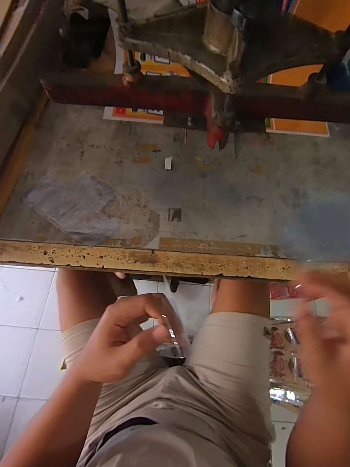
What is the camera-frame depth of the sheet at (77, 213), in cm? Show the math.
Edge pixels: (42, 177), (115, 232)
True size across the line of sight ≈ 15.8 cm
Apparent size = √((115 − 42)² + (232 − 177)²) = 91 px
Focal length ≈ 210 px
Depth = focal length × true size ÷ apparent size = 210 × 15.8 ÷ 91 = 36.5 cm
